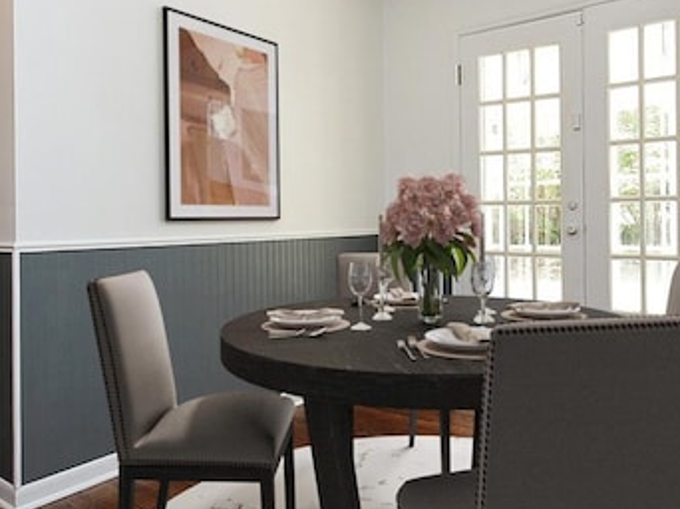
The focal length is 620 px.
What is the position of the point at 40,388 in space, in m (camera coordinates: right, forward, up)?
(-1.14, 2.44, -0.51)

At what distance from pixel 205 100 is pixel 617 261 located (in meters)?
2.31

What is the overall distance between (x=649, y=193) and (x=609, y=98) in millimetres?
563

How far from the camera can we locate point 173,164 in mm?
2862

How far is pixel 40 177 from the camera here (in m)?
2.40

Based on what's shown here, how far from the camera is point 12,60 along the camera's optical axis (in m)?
2.31

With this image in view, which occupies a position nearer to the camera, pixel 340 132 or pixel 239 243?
pixel 239 243

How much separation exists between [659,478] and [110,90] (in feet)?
8.00

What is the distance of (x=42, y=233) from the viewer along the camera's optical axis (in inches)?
95.1

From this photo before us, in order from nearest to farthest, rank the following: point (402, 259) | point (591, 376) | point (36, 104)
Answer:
point (591, 376)
point (402, 259)
point (36, 104)

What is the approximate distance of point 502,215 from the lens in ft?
12.4

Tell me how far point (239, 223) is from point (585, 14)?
2224 millimetres

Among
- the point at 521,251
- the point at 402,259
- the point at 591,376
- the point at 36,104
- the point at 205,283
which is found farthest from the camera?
the point at 521,251

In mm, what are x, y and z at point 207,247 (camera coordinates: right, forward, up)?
(-640, 3065, 39)

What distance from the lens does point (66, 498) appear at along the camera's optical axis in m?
2.48

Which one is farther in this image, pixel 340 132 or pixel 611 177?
pixel 340 132

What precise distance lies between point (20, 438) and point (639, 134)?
318cm

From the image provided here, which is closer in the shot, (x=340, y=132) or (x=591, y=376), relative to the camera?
(x=591, y=376)

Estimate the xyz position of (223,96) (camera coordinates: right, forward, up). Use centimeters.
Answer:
(-58, 310, 79)

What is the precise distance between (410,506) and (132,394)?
837 mm

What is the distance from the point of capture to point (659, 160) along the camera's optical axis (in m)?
3.17

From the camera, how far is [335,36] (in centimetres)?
387

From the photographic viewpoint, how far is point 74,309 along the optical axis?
2.54 m
